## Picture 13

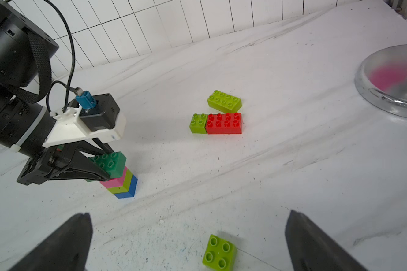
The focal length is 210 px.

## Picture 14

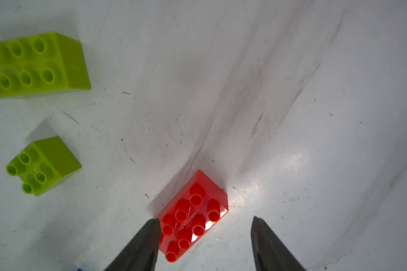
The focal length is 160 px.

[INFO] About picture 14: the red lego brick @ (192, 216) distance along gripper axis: 1.8 cm
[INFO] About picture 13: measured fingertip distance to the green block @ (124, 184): 27.4 cm
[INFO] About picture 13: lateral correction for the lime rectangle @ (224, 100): 7.1 cm to the right
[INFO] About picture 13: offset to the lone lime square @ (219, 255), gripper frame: 3.7 cm to the right; 16.9 cm down; 8.3 cm forward
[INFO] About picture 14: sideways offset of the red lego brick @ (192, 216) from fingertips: 1.0 cm to the left
